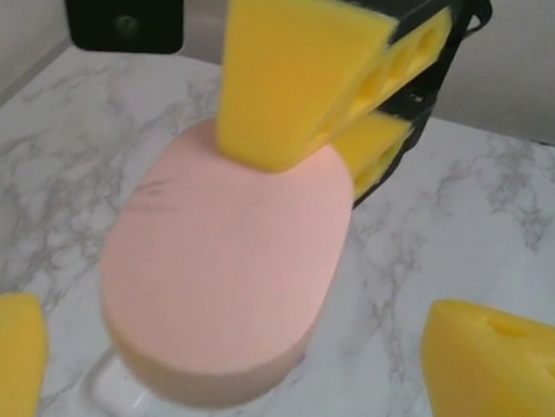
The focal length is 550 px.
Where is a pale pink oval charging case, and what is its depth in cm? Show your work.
Location: (221, 257)
Opposite edges: (172, 399), (250, 168)
Size in pixels = √((250 - 172)² + (399 - 168)²) = 244 px
Real size ≈ 4.3 cm
Distance from the camera = focal length · real size / size in pixels = 550 · 4.3 / 244 = 9.7 cm
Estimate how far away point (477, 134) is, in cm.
65.8
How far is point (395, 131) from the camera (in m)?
0.148
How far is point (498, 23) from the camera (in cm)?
65.0
